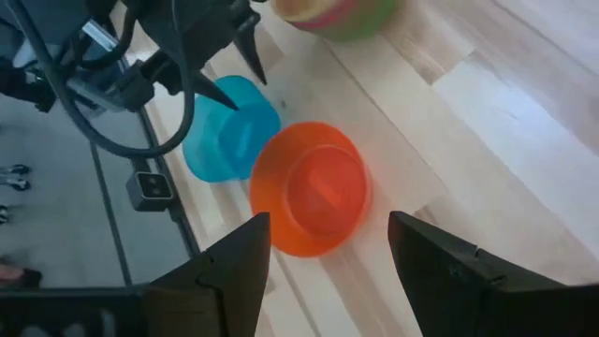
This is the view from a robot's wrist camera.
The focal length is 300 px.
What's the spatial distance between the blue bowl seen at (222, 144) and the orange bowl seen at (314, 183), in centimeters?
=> 14.1 centimetres.
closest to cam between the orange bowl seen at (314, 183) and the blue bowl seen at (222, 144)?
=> The orange bowl.
